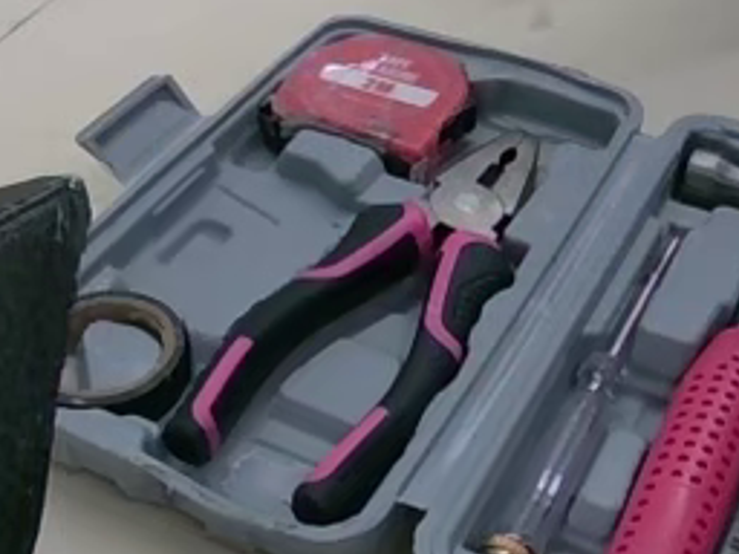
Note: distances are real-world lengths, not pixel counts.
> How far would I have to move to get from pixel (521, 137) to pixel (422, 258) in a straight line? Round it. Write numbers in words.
seven centimetres
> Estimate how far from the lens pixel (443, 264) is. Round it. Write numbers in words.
thirty-one centimetres
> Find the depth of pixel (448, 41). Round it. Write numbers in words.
forty centimetres
